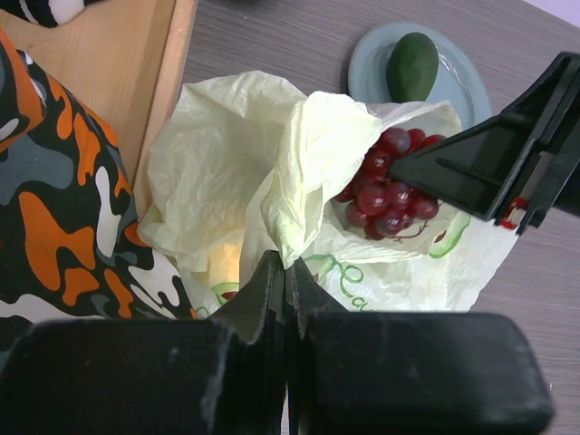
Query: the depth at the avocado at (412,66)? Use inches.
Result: 16.2 in
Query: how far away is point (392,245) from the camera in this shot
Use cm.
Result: 27.0 cm
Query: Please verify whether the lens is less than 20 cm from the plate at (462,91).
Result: no
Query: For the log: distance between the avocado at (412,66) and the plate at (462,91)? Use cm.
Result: 12.3 cm
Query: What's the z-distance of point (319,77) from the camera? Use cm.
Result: 42.8 cm
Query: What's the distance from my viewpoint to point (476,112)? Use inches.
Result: 19.0 in
